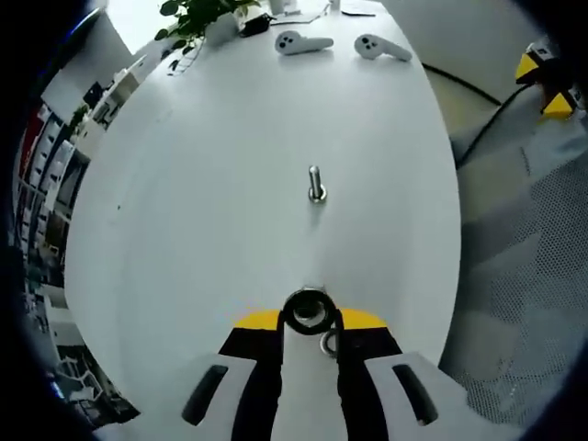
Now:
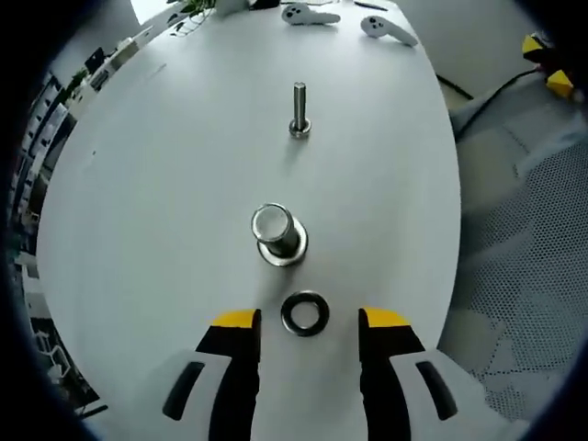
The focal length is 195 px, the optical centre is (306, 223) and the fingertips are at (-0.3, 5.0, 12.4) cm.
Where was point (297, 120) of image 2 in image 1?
[314, 189]
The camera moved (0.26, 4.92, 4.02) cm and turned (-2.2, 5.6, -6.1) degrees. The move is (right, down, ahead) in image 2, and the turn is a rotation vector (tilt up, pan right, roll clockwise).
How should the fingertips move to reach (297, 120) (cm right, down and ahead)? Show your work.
Same point in image 1: (314, 189)
Lens distortion: too large to triangulate
Estimated depth ≈ 15.0 cm
Right of the camera ≈ -0.8 cm
Down from the camera ≈ -8.8 cm
From the fingertips = (right, down, depth) - fingertips = (-0.8, -8.8, 15.0) - (-0.3, 5.0, 12.4) = (-0.5, -13.8, 2.6) cm
Is that point where the fingertips would close? no
